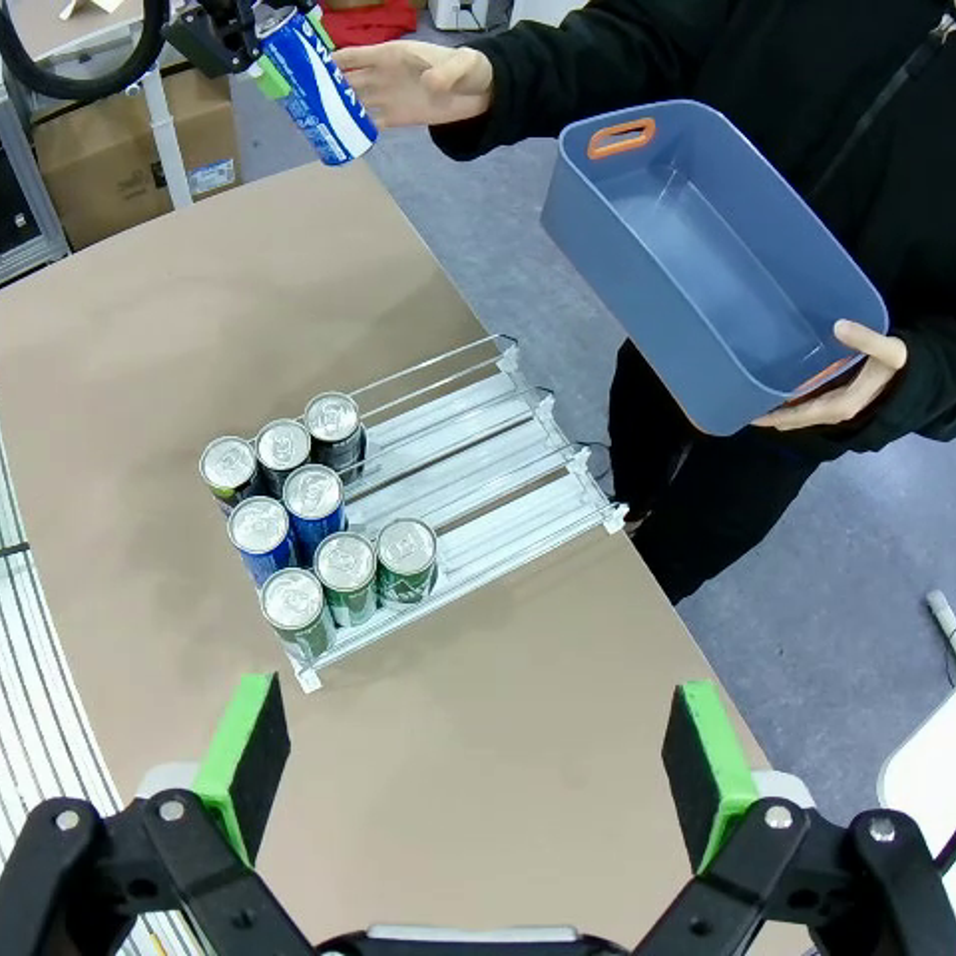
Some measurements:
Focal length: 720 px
How wide is the can at (347, 556), for grasping purposes? Roughly is fine.
Answer:
4 centimeters.
